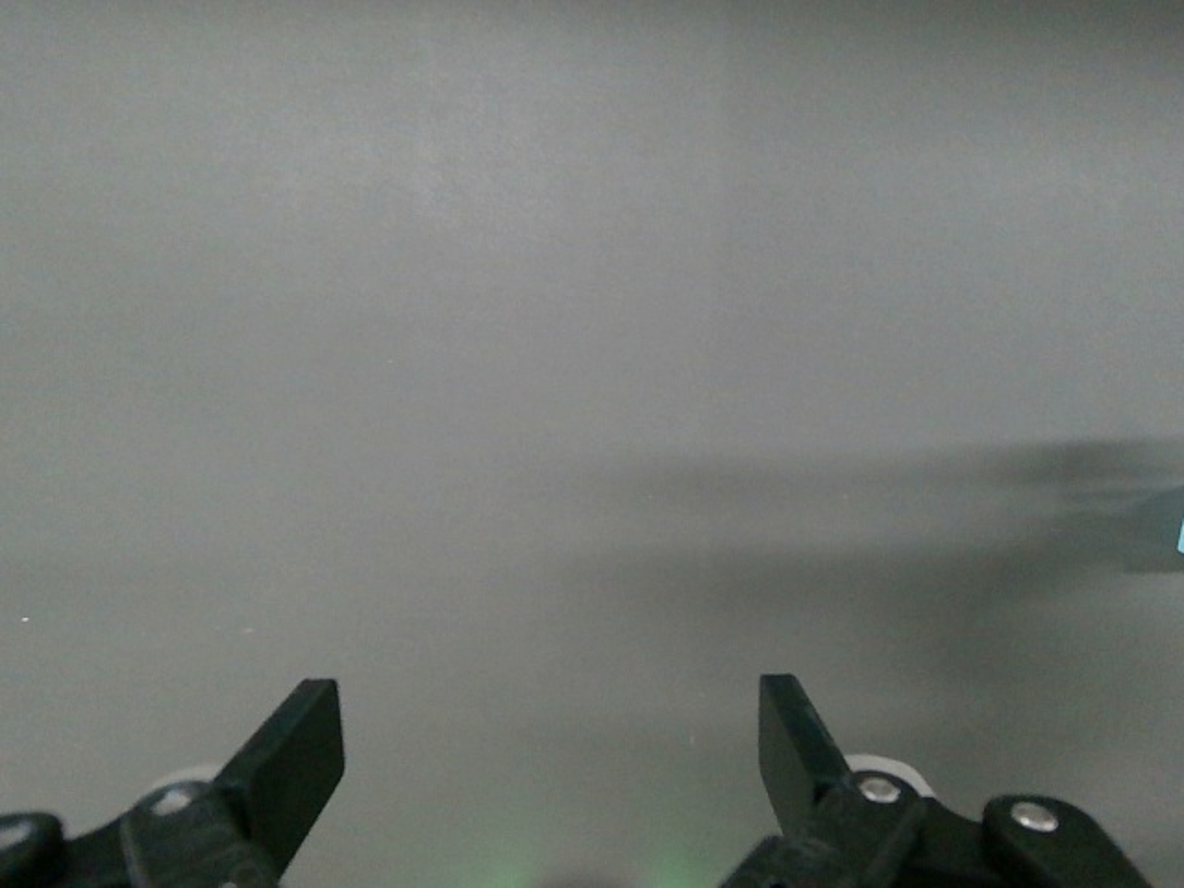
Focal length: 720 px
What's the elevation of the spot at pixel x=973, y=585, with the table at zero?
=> Relative to the table, the height of the spot at pixel x=973, y=585 is 0.000 meters.
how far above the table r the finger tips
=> To bring its tips level with the table, the hand must descend 0.397 meters.
